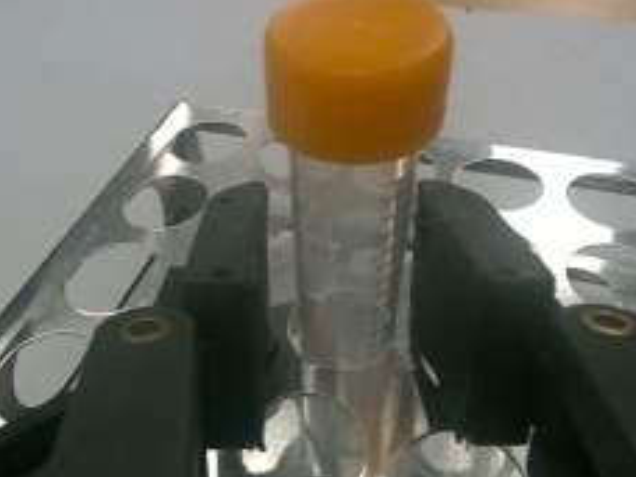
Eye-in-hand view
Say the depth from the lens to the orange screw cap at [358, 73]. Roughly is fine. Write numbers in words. Five centimetres
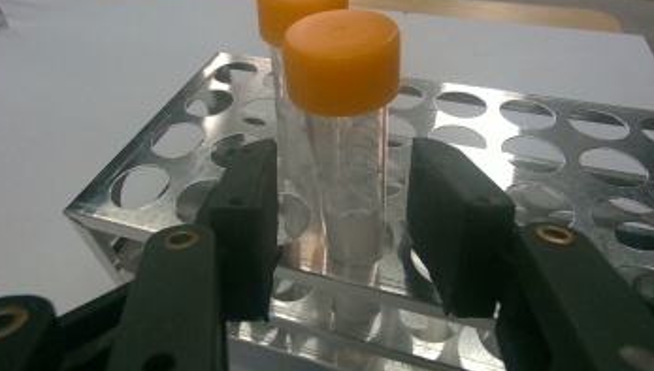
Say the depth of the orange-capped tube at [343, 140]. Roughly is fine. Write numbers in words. Eight centimetres
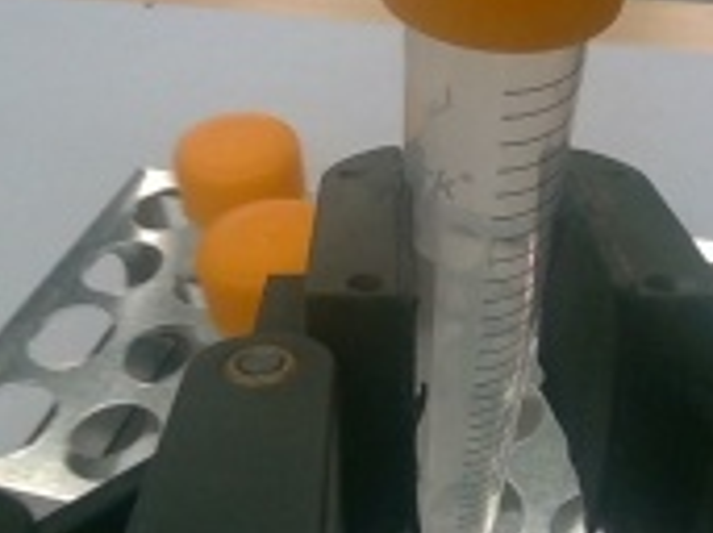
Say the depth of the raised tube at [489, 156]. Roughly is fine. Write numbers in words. Eight centimetres
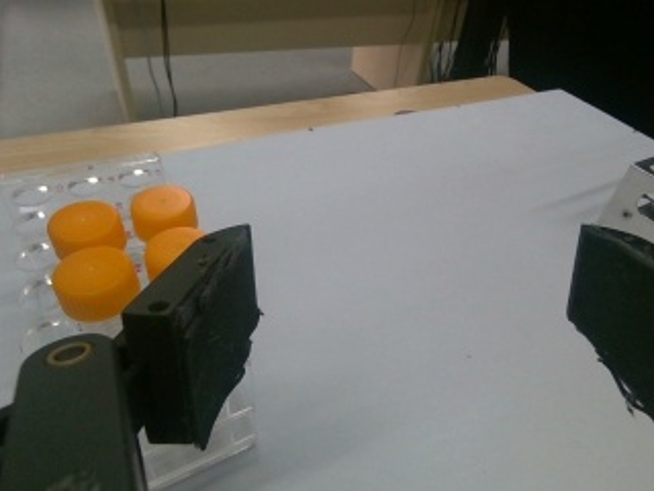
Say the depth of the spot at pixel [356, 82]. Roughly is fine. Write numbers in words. Two hundred twenty-four centimetres
